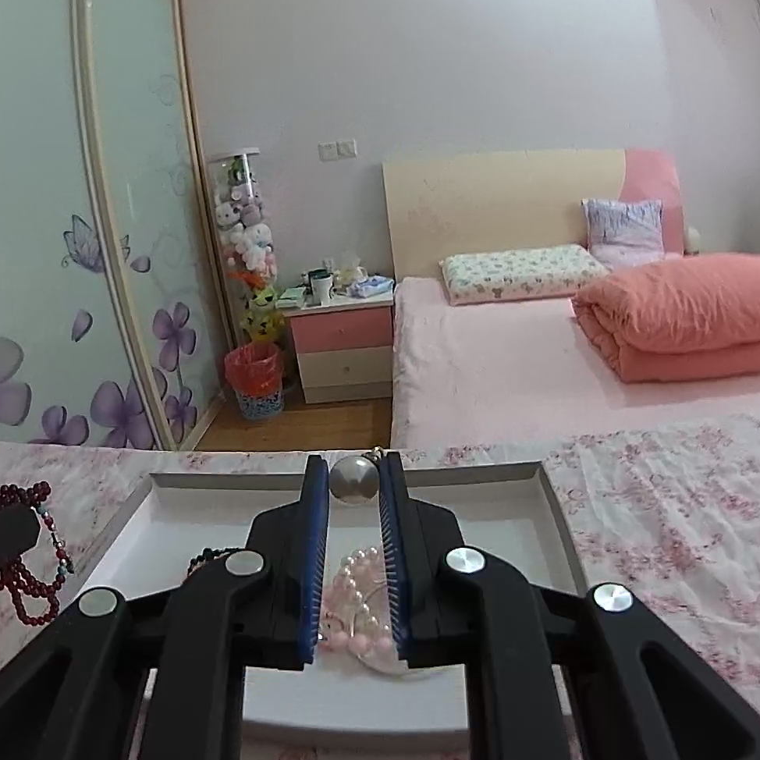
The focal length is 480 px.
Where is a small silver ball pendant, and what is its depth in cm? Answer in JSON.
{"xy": [353, 479], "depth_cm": 11.7}
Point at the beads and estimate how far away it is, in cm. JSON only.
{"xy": [30, 590], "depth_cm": 14.2}
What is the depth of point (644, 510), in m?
0.299
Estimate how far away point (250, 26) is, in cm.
192.6
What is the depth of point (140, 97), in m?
1.641
